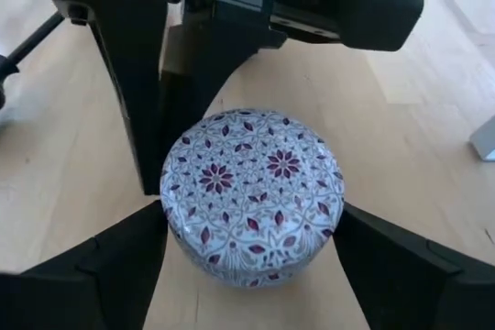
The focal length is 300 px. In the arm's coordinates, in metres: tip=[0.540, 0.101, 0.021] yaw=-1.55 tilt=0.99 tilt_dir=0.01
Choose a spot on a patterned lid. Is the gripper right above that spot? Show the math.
Patterned lid: pixel (254, 184)
Where the gripper would land: (253, 213)
Offset right in the picture ~ -0.002 m
Offset up in the picture ~ -0.002 m
Picture right, in the arm's axes = (cos(yaw), sin(yaw)) = (cos(-1.55), sin(-1.55)) = (0.021, -1.000)
Picture up, in the arm's axes = (-sin(yaw), cos(yaw)) = (1.000, 0.021)
Move = offset right * picture right + offset up * picture up = -0.002 * (0.021, -1.000) + (-0.002) * (1.000, 0.021) = (-0.002, 0.002) m
Target = tip + move = (0.540, 0.101) + (-0.002, 0.002) = (0.538, 0.103) m
Length of the move = sqrt((-0.002)**2 + 0.002**2) = 0.003 m
Lined up (within 0.02 m)? 0.003 < 0.02, so yes
